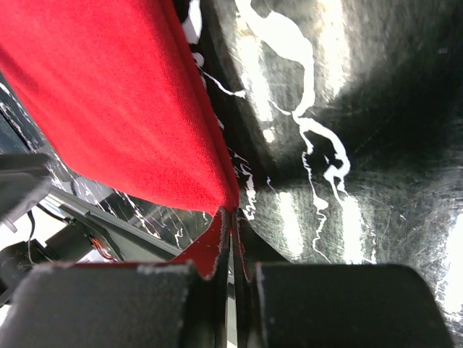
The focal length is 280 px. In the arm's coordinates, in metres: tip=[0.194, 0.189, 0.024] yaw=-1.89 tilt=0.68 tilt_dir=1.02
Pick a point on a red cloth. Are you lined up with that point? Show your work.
Red cloth: at (103, 74)
Going straight down, the gripper lands at: (248, 197)
Error right in the image ≈ -0.091 m
Error up in the image ≈ 0.053 m
Image right, in the arm's axes = (cos(yaw), sin(yaw)) = (cos(-1.89), sin(-1.89)) = (-0.314, -0.949)
Image up, in the arm's axes = (-sin(yaw), cos(yaw)) = (0.949, -0.314)
Move = error right × image right + error up × image up = -0.091 × (-0.314, -0.949) + 0.053 × (0.949, -0.314) = (0.079, 0.070) m
Target = tip + move = (0.194, 0.189) + (0.079, 0.070) = (0.273, 0.259) m
Length of the move = √(0.079² + 0.070²) = 0.106 m
Lined up (within 0.02 m)? 0.106 ≥ 0.02, so no
